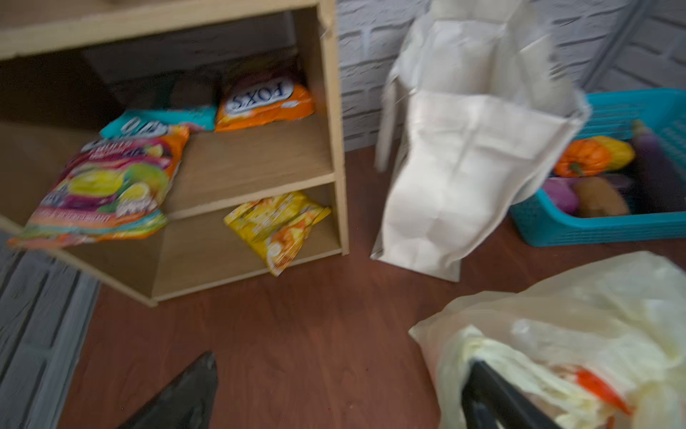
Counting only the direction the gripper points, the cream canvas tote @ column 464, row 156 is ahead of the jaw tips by 17.3 cm.
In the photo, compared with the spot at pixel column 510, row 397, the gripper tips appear higher.
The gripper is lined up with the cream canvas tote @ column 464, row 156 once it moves 12.6 cm to the right and 3.8 cm up.
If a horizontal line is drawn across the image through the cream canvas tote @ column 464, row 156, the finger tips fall below it.
